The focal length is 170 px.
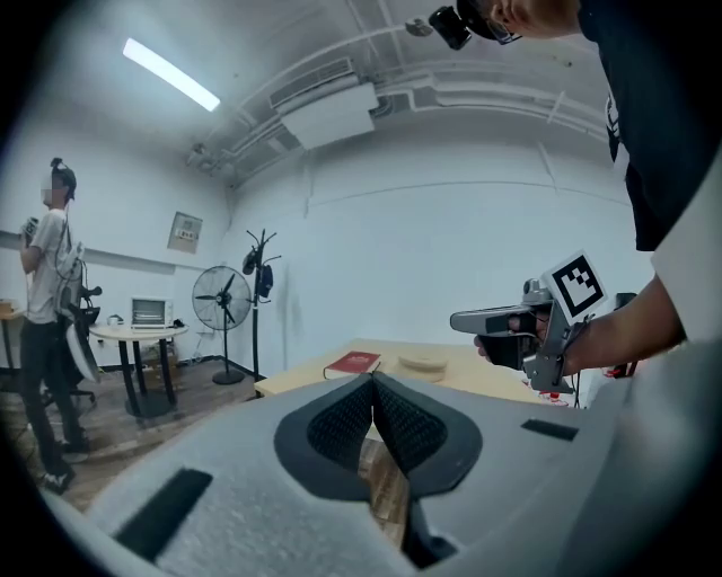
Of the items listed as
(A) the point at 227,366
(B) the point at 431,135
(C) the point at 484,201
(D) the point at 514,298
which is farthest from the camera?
(A) the point at 227,366

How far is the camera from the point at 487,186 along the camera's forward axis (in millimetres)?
1159

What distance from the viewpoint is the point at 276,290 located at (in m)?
1.835

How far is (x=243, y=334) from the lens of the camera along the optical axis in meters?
2.011

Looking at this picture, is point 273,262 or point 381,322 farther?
point 273,262

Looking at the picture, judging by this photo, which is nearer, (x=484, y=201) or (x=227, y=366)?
(x=484, y=201)

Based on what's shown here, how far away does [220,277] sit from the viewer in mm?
1872

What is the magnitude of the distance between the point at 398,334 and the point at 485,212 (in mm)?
1241

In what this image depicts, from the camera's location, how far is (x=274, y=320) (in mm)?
1813

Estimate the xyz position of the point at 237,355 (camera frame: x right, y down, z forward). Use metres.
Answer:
(-1.871, 0.983, 2.046)

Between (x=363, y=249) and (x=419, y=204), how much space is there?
63.1 centimetres

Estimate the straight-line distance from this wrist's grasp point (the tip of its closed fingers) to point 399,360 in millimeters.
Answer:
649

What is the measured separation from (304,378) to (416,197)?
5.112 ft

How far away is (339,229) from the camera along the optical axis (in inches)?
63.42

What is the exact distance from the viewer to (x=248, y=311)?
184.8 centimetres

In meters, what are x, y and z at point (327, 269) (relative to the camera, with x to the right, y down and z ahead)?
(-0.368, -0.179, 1.615)

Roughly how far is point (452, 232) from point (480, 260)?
1.016 ft

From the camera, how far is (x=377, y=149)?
1.561 meters

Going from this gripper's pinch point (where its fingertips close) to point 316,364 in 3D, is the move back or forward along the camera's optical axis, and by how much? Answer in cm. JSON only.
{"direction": "forward", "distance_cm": 68.3}

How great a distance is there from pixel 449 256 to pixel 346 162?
1.528m

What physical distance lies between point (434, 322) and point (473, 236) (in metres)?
0.758

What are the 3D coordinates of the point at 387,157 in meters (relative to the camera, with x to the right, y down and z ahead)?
(0.225, -1.369, 1.508)

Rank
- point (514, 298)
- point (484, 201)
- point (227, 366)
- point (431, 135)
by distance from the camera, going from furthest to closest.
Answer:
point (227, 366) → point (431, 135) → point (484, 201) → point (514, 298)

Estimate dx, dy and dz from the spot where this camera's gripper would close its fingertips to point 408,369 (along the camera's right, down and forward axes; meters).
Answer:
(0.169, 0.280, 0.541)

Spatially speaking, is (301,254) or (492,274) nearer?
(492,274)

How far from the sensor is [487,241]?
1.149 meters

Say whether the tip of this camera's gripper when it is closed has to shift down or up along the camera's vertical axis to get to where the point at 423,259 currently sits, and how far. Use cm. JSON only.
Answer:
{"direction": "up", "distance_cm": 28.4}
